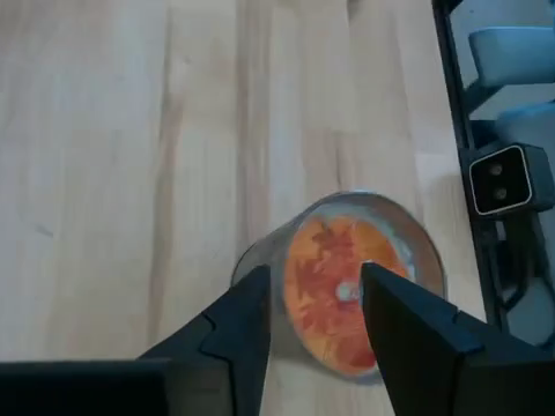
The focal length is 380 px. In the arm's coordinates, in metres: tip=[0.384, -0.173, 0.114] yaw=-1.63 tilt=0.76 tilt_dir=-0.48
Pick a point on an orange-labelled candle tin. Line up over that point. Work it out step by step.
Orange-labelled candle tin: at (350, 288)
Where the gripper would land: (277, 289)
Error right in the picture ≈ 0.031 m
Error up in the picture ≈ 0.003 m
Picture right, in the arm's axes = (cos(yaw), sin(yaw)) = (cos(-1.63), sin(-1.63)) = (-0.059, -0.998)
Picture up, in the arm's axes = (-sin(yaw), cos(yaw)) = (0.998, -0.059)
Move = error right × picture right + error up × picture up = 0.031 × (-0.059, -0.998) + 0.003 × (0.998, -0.059) = (0.001, -0.031) m
New position = tip + move = (0.384, -0.173) + (0.001, -0.031) = (0.385, -0.204) m
Distance to move = √(0.001² + (-0.031)²) = 0.031 m
Lined up before the move (within 0.02 m)? 0.031 ≥ 0.02, so no
